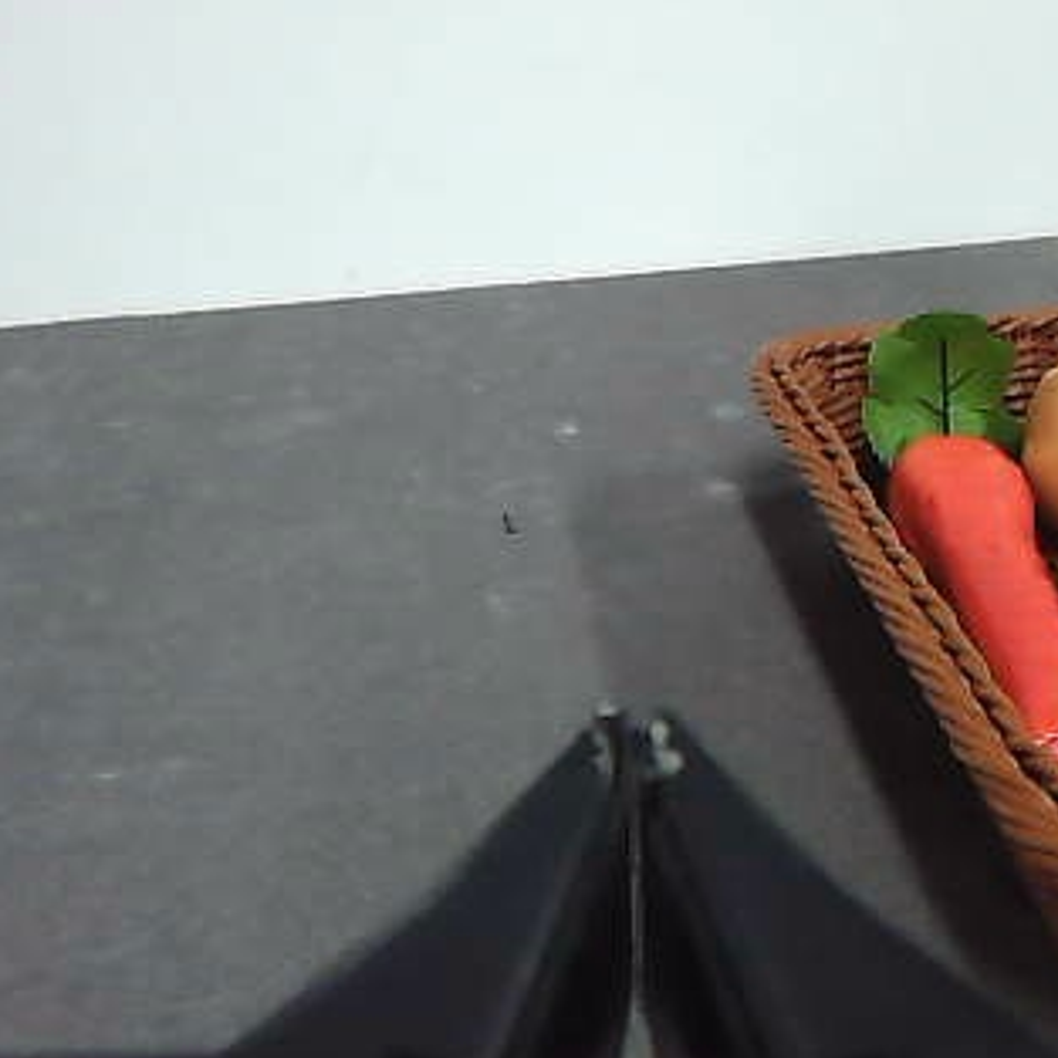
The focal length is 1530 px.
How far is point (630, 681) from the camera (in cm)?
43.8
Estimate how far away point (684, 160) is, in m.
0.780
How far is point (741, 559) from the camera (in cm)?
50.3
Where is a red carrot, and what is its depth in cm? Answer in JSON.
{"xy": [988, 589], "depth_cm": 39.3}
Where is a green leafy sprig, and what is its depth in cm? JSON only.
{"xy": [944, 370], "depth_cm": 48.4}
